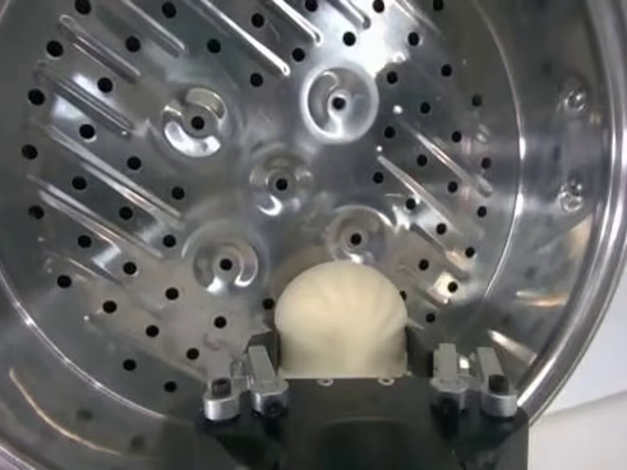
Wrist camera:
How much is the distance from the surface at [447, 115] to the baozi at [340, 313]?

0.124 m

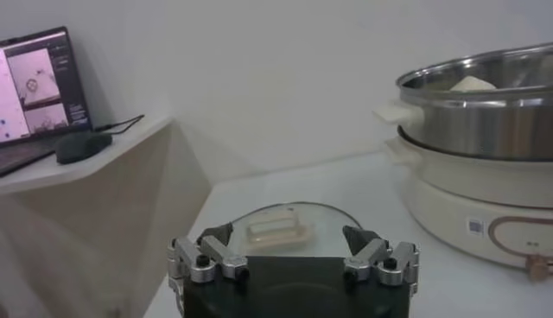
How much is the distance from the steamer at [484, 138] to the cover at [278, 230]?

0.289 m

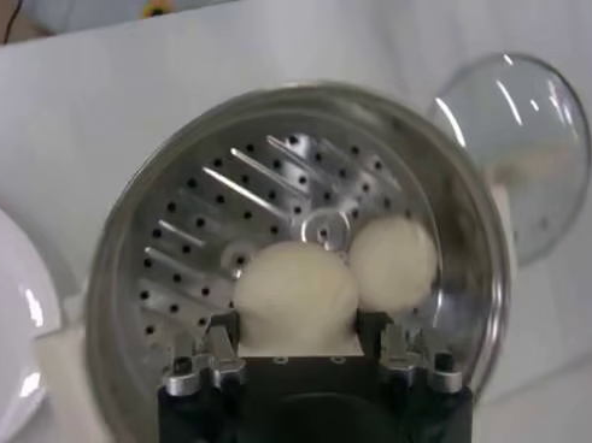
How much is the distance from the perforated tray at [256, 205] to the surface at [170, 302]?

0.101 m

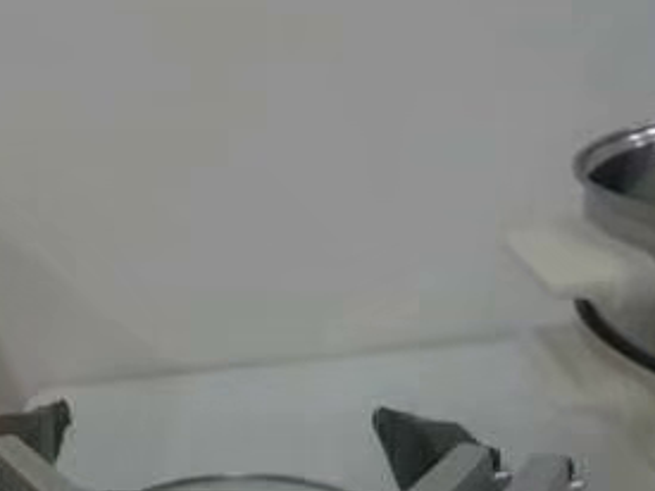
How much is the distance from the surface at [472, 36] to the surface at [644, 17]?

0.134 m

